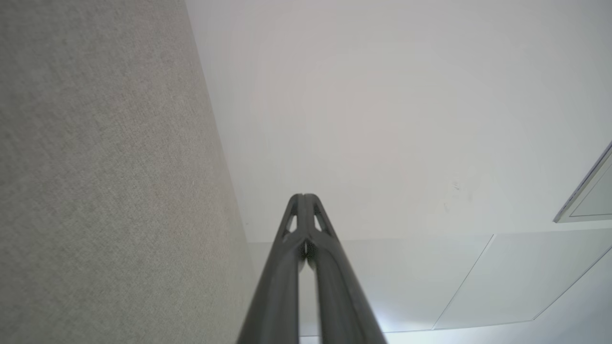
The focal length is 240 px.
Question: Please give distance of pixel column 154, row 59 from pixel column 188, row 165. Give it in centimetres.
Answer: 12.2 centimetres.

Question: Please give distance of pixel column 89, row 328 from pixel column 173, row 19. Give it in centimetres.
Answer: 31.8 centimetres.

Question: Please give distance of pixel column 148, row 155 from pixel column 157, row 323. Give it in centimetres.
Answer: 16.2 centimetres.

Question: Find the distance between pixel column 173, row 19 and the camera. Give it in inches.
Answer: 11.1 inches.

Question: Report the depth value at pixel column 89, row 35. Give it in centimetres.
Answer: 16.3 centimetres.

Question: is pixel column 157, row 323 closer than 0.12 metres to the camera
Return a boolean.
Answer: False

